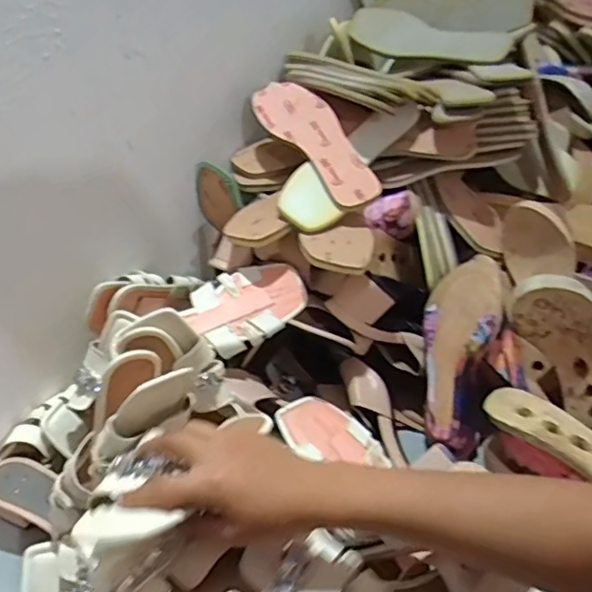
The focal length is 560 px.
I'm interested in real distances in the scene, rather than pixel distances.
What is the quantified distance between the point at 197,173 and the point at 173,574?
50.3cm

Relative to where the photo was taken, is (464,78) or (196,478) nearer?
(196,478)

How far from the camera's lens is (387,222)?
74.0 cm

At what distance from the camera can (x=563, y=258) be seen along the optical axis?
73.3cm

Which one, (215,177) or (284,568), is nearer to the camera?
(284,568)

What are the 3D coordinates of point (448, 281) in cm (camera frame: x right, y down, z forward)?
(17.4, -1.7, 66.2)

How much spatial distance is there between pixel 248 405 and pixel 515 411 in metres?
0.29

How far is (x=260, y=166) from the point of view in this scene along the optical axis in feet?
2.59

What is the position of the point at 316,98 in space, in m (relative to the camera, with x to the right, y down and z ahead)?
(0.026, -0.262, 0.748)

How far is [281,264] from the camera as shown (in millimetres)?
704

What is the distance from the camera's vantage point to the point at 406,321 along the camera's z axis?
72.8 cm

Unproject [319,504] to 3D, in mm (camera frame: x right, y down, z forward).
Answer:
(15, 141, 385)

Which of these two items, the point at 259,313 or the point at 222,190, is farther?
the point at 222,190

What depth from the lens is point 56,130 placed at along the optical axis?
54.2 cm

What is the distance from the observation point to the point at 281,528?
38.3cm

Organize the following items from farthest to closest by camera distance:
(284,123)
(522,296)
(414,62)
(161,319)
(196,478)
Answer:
(414,62), (284,123), (522,296), (161,319), (196,478)

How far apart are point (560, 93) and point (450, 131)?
0.877 ft

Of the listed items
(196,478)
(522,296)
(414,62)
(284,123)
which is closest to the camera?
(196,478)

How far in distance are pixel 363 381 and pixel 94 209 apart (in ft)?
1.22

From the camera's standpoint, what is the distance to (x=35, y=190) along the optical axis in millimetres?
549

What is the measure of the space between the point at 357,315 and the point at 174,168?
1.000 ft

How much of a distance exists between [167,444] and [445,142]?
0.53m

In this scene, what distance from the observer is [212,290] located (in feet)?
2.13
